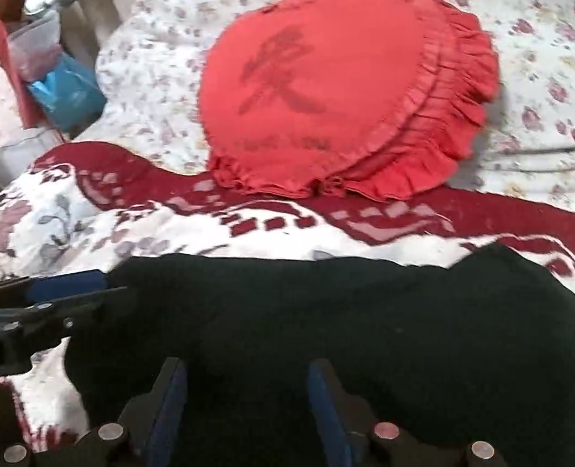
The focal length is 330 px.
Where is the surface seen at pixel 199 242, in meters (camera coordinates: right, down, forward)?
(-0.093, 0.008, 0.346)

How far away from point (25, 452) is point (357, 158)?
0.358 metres

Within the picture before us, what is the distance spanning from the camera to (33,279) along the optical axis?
0.178 metres

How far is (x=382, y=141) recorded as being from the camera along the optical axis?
1.095 ft

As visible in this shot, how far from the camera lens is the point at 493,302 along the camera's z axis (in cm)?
15.4

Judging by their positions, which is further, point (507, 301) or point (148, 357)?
point (148, 357)

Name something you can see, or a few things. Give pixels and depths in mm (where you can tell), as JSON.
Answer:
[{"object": "clear plastic bag", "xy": [37, 44]}, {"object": "blue plastic bag", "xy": [72, 90], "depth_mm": 873}]

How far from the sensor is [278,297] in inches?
7.55

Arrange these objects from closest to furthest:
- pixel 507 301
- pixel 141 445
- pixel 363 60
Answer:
pixel 141 445 < pixel 507 301 < pixel 363 60

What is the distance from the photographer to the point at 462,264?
0.626 feet

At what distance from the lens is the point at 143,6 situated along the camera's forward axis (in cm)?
62.6

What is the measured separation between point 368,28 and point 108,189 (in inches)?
20.09

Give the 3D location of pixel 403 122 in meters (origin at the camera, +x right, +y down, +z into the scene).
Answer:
(0.122, -0.117, 0.319)

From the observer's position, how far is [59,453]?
0.053m

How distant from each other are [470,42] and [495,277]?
28.4cm

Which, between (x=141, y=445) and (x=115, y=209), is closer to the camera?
(x=141, y=445)

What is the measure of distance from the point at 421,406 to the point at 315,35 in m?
0.386

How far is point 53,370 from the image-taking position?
0.836 feet
